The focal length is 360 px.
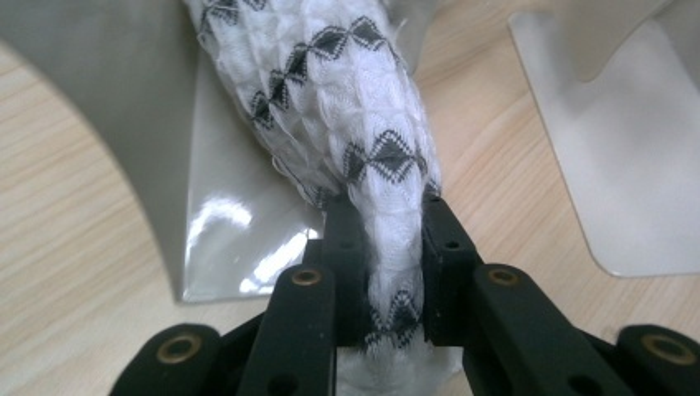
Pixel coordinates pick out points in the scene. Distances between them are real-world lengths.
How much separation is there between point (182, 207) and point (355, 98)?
71mm

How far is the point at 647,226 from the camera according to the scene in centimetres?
14.0

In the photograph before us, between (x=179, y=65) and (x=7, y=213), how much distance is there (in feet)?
0.239

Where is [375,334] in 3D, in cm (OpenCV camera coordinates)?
(0.5, 2.9, 7.7)

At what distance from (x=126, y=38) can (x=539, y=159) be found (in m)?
0.149

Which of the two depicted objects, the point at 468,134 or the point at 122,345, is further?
the point at 468,134

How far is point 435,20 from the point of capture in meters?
0.175

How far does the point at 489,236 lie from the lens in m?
0.130

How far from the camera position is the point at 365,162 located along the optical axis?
0.268 ft

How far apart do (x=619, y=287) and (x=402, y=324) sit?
0.329 feet

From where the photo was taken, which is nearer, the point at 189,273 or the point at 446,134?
the point at 189,273

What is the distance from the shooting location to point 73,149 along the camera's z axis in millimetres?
125

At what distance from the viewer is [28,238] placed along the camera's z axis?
11.2 cm

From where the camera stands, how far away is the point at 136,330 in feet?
0.343

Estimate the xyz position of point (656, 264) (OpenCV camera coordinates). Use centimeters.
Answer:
(11.5, 2.5, 13.3)

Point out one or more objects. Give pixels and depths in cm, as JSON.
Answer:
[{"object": "patterned cloth", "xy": [364, 124], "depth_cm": 8.2}]

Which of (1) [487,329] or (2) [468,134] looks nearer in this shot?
(1) [487,329]

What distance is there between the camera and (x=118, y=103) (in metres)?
0.083
